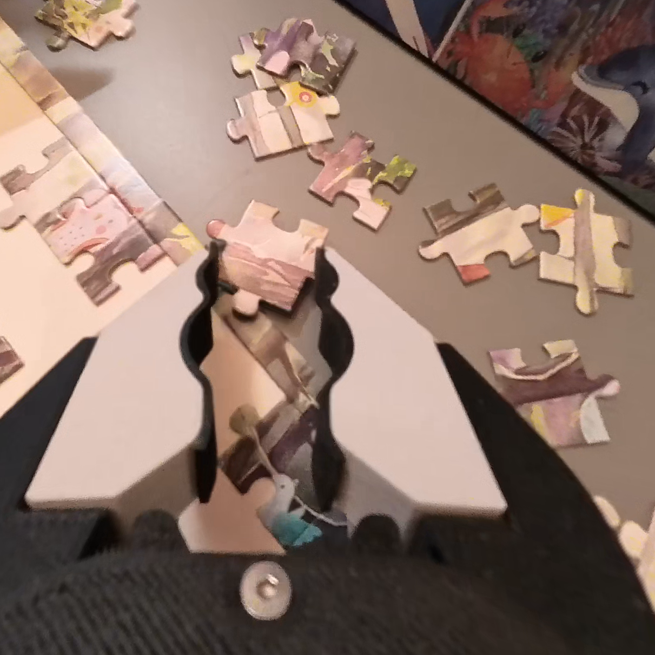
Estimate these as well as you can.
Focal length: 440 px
Which is more close to camera, the spot at pixel (615, 207) or the spot at pixel (414, 528)? spot at pixel (414, 528)
Tell me the distance from the camera to the spot at pixel (344, 31). (in metres) Number only. 0.188
Depth to the spot at pixel (568, 95), please. (in metres) Number only. 0.170
